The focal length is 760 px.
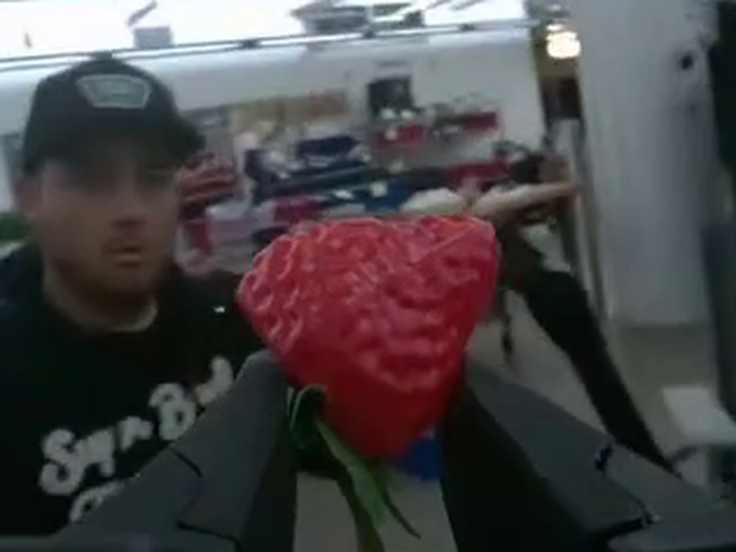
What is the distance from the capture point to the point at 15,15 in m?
4.155

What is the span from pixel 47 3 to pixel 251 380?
4.781 metres

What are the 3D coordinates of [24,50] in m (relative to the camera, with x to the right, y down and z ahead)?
(-2.004, -1.314, 4.182)

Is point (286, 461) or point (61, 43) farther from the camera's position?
point (61, 43)

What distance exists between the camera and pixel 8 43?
13.665 ft

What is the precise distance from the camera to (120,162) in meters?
0.591

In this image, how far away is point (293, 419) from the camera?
3.61 inches

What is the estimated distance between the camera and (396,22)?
460.3 cm

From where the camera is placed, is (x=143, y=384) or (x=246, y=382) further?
(x=143, y=384)

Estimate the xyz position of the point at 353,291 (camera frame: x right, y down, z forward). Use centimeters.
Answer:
(-0.2, 0.2, 9.5)

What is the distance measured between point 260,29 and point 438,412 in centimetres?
464.9

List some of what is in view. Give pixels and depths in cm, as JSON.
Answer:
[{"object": "red strawberry", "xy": [372, 319], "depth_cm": 9.4}]

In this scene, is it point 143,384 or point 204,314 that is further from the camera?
point 204,314

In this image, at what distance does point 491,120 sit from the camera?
4.617 meters

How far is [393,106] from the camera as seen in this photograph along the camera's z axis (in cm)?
459.7

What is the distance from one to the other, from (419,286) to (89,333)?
0.587m

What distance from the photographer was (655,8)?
394.6 cm

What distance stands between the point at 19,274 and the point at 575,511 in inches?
25.30
